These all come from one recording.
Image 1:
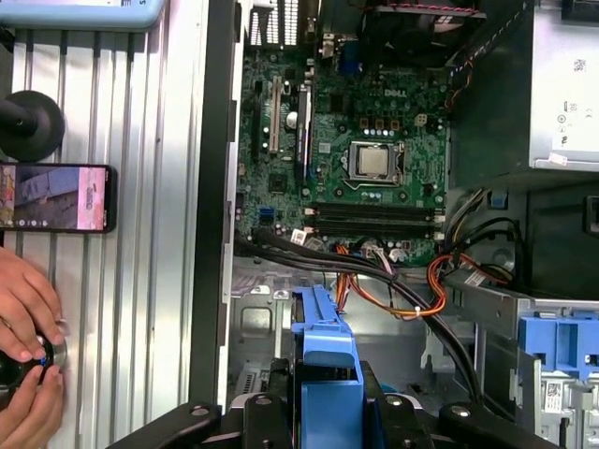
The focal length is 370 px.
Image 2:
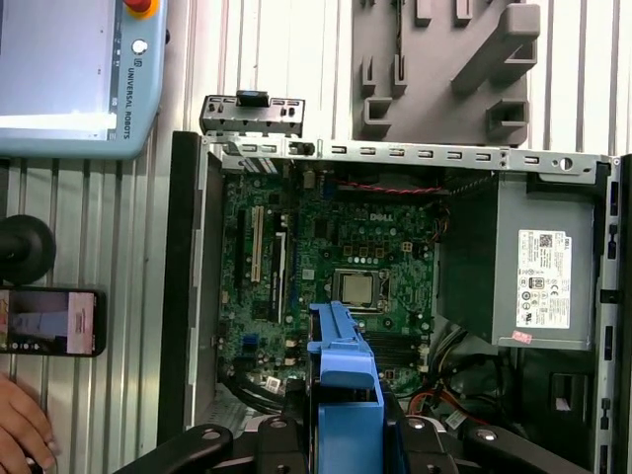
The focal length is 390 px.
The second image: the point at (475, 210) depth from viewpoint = 35.9 cm
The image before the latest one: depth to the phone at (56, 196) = 42.2 cm
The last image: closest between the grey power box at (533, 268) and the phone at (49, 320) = the grey power box
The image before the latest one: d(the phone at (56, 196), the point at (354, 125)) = 35.4 cm
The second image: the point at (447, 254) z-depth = 43.1 cm
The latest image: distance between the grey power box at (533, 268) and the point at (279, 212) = 26.0 cm
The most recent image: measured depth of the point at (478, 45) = 46.2 cm
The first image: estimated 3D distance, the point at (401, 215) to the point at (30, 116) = 43.8 cm
